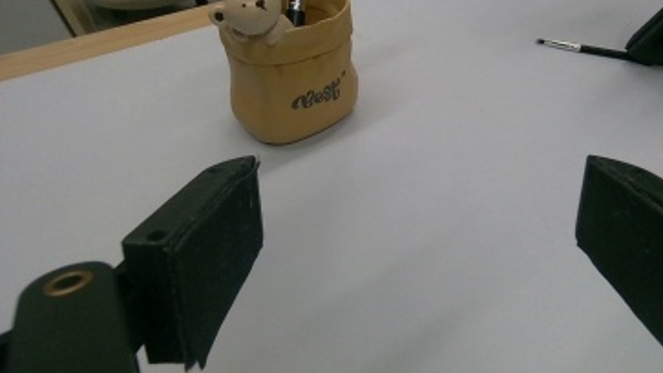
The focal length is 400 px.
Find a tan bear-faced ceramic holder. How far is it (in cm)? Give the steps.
Pixel: (293, 74)
Endpoints: (229, 58), (349, 46)
Apparent span = √((349 − 229)² + (58 − 46)²) = 121 px
Real span ≈ 7.0 cm
Depth = focal length × real span ÷ apparent span = 400 × 7.0 ÷ 121 = 23.1 cm
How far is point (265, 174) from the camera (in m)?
0.242
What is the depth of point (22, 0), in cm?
105.2
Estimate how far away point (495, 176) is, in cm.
23.9
